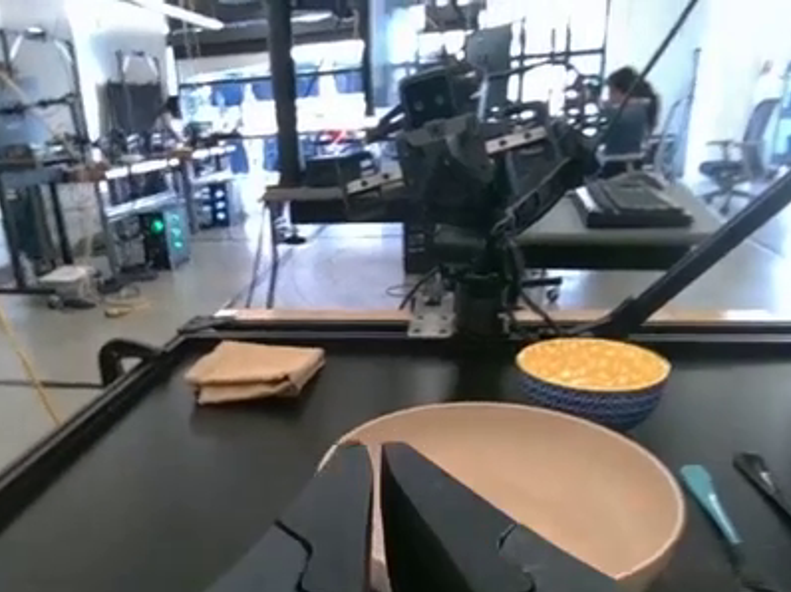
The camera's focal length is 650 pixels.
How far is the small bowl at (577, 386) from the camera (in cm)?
53.7
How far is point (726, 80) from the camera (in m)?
4.524
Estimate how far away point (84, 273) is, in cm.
444.1
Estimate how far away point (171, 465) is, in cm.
54.3
